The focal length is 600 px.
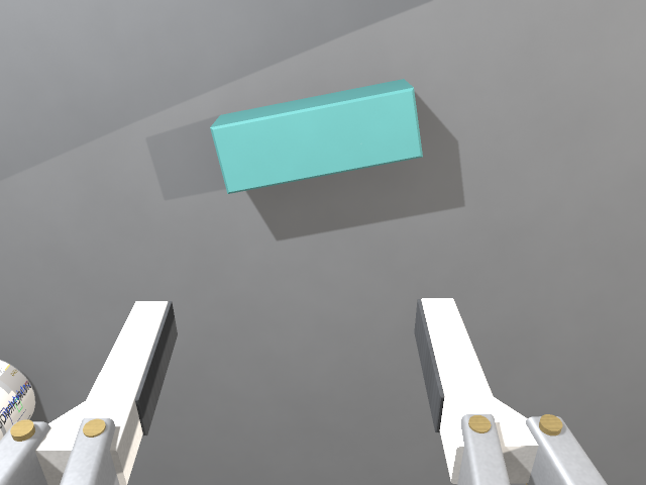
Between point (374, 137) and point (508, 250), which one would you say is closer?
point (374, 137)

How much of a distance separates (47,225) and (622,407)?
47.3 cm

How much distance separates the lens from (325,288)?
1.476 feet

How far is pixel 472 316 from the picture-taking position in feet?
1.51

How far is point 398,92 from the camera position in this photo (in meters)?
0.35

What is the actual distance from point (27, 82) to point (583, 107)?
36.8 cm

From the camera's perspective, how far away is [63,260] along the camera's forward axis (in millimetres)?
438

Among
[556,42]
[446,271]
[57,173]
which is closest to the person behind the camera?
[556,42]

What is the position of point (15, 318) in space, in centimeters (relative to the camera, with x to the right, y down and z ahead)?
(-23.4, 5.8, 45.6)

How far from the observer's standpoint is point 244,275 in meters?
0.45

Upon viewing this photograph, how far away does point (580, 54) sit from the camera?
0.39m

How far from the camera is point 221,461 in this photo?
510 millimetres

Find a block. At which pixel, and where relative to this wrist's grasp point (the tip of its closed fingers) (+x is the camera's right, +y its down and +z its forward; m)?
(318,135), offset (0.005, -0.085, 0.191)

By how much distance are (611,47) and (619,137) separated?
61 millimetres

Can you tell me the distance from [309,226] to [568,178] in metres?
0.19

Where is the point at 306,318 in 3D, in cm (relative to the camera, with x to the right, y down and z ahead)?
(-1.3, 5.8, 45.9)

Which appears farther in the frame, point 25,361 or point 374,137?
point 25,361

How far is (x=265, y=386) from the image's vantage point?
1.581 feet
